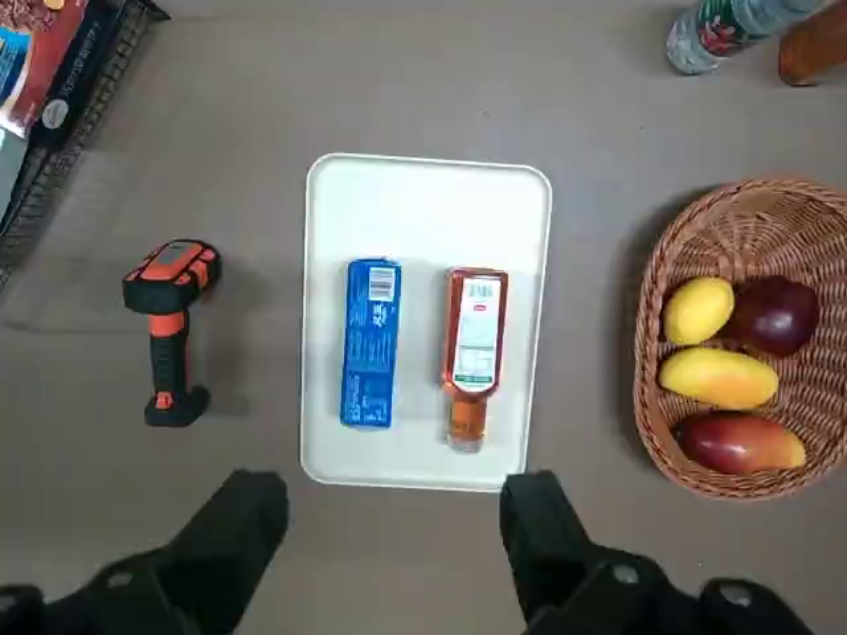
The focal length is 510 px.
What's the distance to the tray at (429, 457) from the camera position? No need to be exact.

Around 61 centimeters.

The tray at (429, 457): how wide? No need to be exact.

Around 27 centimeters.

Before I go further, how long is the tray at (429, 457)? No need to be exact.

Around 38 centimeters.

